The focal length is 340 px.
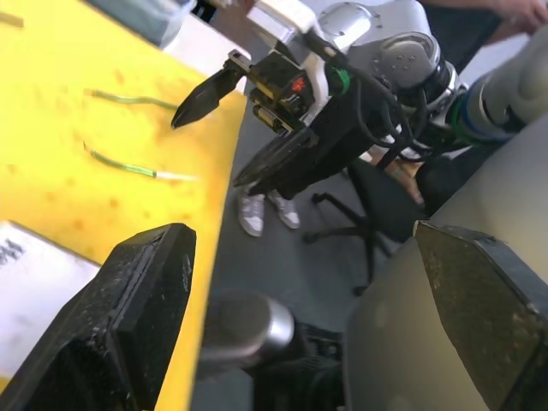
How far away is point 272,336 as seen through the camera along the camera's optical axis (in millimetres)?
363

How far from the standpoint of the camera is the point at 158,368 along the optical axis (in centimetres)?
7.0

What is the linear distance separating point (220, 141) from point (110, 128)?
0.11 metres

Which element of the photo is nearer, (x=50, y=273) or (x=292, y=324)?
(x=50, y=273)

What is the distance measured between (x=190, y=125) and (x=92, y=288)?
0.30 meters

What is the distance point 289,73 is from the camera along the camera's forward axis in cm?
25.4

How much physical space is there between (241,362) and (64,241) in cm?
24.3

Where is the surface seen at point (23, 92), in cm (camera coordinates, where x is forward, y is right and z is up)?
(24.6, -18.0, 7.9)

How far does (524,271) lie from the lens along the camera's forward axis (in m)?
0.07

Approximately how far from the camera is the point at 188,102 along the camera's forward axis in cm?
29.2

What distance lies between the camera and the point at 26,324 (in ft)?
0.53

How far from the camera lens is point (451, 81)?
321 mm

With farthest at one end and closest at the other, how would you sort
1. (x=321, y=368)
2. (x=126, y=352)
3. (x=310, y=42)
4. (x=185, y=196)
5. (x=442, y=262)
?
(x=321, y=368) > (x=185, y=196) > (x=310, y=42) > (x=442, y=262) > (x=126, y=352)

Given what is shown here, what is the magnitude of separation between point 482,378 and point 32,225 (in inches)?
8.72

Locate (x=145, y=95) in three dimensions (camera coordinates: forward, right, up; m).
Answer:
(0.330, -0.123, 0.103)

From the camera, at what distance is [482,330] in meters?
0.07

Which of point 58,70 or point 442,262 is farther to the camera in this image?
point 58,70

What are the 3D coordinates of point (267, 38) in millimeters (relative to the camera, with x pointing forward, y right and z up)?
(218, -3, 105)

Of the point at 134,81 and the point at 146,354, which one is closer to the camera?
the point at 146,354

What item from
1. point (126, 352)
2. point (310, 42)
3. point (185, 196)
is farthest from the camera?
point (185, 196)

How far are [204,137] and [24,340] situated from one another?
0.23 metres

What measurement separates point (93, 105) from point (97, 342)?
273 mm

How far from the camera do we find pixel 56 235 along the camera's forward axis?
0.20 metres
